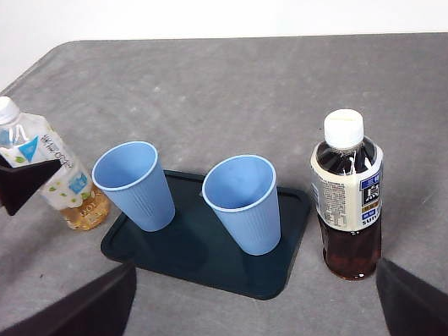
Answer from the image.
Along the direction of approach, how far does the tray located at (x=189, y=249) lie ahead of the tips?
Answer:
I'd say 32.8 cm.
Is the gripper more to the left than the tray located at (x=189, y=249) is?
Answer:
no
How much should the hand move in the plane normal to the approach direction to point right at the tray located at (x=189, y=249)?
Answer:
You'd move 8.7 cm to the left and 19.2 cm down.
